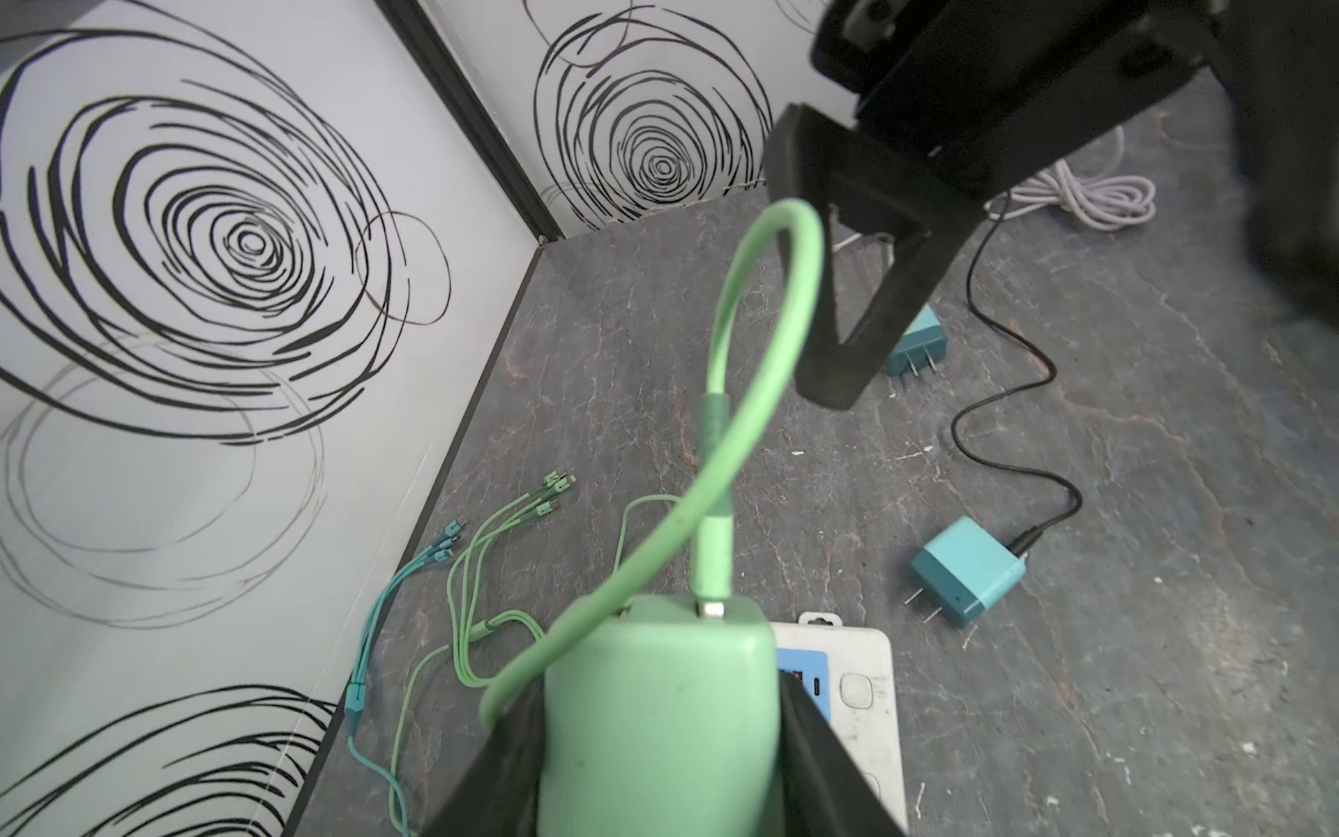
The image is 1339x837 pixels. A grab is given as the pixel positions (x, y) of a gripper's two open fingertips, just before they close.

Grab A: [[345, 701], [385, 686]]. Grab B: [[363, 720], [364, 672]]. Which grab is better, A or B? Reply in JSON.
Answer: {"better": "A", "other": "finger_hits_object"}

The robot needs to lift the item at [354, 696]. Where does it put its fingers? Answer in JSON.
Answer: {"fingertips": [[339, 711], [388, 684]]}

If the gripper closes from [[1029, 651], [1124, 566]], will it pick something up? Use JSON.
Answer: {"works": false, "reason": "misses"}

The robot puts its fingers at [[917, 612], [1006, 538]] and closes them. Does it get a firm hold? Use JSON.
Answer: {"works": true}

